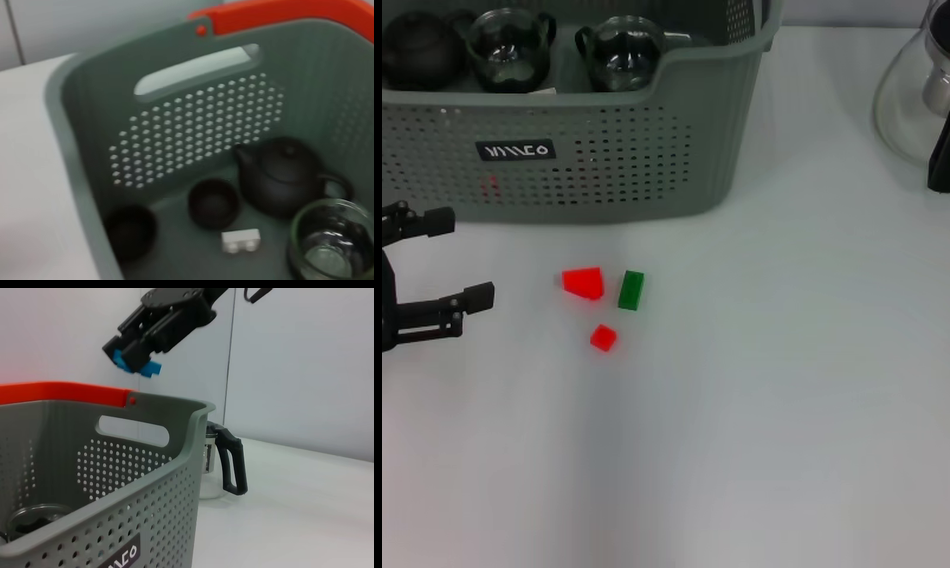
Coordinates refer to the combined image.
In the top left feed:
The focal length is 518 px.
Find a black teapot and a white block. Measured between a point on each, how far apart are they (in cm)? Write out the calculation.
Black teapot: pixel (285, 177), depth ≈ 46.0 cm
White block: pixel (240, 239), depth ≈ 44.6 cm
Gap across the image ≈ 6.4 cm
Depth gap = 46.0 - 44.6 = 1.4 cm
Distance = √(gap across the image² + depth gap²) = √(6.4² + 1.4²) = 6.6 cm
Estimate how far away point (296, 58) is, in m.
0.452
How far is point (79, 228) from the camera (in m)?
0.463
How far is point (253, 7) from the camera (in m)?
0.404
